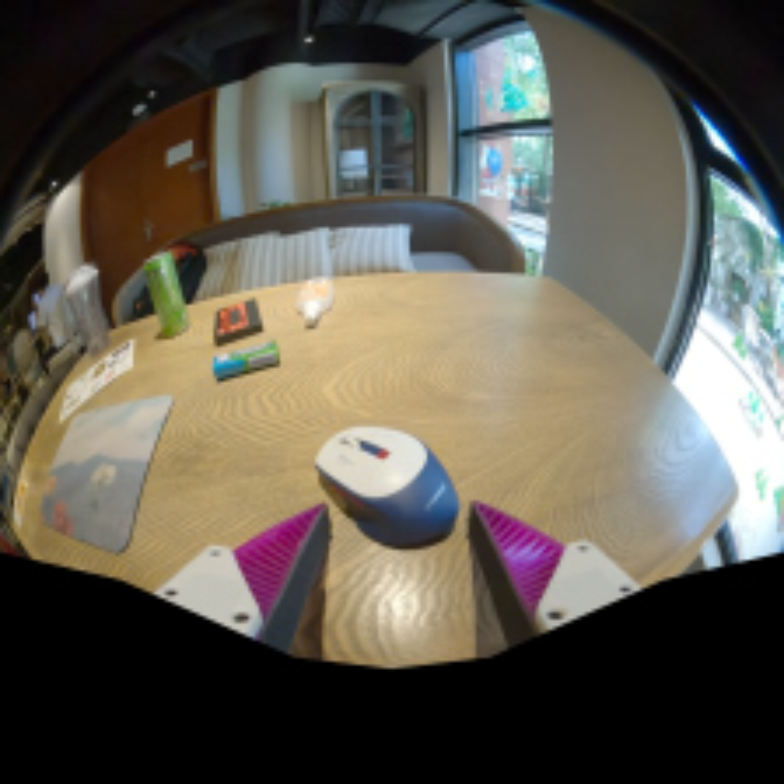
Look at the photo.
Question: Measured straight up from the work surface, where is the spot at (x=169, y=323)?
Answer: approx. 0.026 m

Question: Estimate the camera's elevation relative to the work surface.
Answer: approx. 0.196 m

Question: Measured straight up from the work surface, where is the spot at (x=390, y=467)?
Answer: approx. 0.038 m

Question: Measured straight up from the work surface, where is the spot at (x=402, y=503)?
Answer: approx. 0.033 m

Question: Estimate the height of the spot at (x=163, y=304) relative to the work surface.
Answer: approx. 0.063 m

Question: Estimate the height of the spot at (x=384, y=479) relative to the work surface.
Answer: approx. 0.037 m

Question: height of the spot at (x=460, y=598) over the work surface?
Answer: approx. 0.000 m

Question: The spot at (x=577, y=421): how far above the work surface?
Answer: approx. 0.000 m

